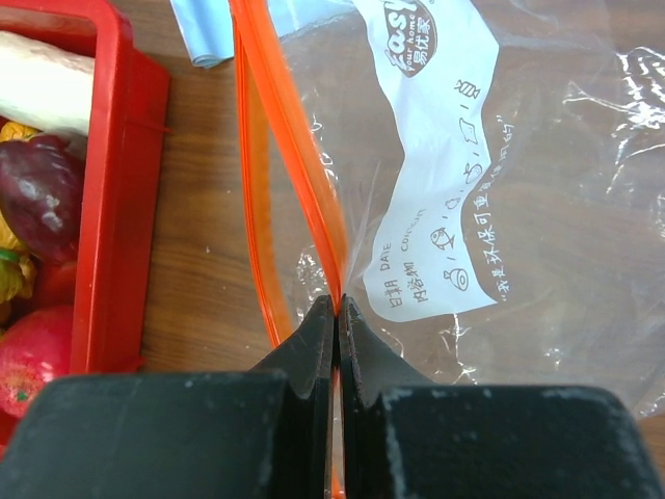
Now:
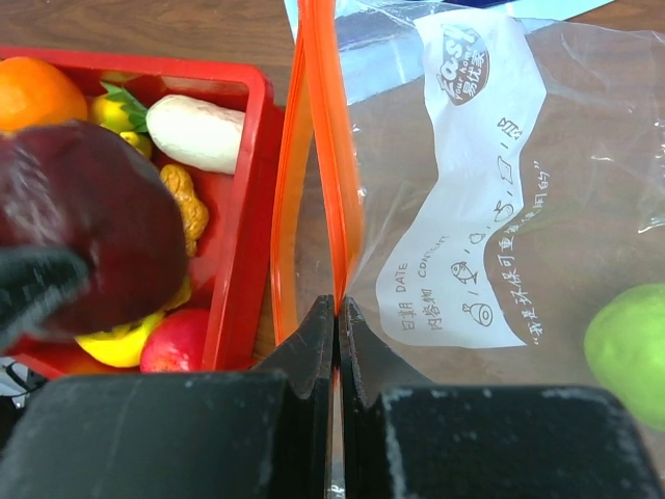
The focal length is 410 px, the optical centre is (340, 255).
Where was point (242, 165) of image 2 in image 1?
[98, 128]
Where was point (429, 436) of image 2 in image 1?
on the gripper
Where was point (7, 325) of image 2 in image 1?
moved
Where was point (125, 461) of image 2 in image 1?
on the gripper
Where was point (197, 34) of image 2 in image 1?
out of view
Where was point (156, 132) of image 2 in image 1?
out of view
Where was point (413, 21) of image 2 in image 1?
out of view
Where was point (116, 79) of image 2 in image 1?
out of view
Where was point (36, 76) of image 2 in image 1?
out of view
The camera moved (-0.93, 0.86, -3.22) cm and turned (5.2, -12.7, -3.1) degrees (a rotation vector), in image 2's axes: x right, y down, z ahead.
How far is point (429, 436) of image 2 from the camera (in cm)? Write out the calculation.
Match in image 1: it moves with the camera, so can't triangulate
Estimated depth ≈ 3.0 cm
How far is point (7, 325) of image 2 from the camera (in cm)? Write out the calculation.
Match in image 1: it moved, so can't triangulate
Estimated depth ≈ 12.4 cm
